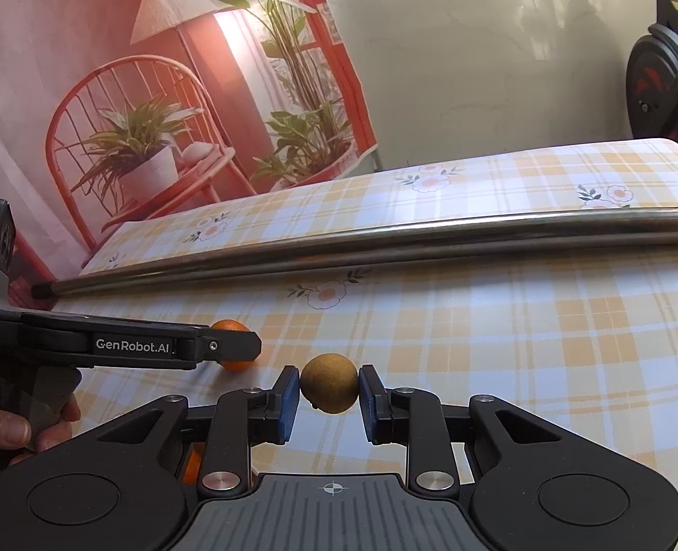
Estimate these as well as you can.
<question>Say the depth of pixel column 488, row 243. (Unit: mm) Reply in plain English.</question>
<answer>235 mm, roughly.</answer>
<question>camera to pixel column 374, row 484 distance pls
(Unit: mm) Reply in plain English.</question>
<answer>Roughly 56 mm.</answer>
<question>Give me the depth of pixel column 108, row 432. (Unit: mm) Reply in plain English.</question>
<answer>It's about 64 mm away.</answer>
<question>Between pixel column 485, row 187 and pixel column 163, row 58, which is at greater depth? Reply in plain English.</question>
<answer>pixel column 163, row 58</answer>
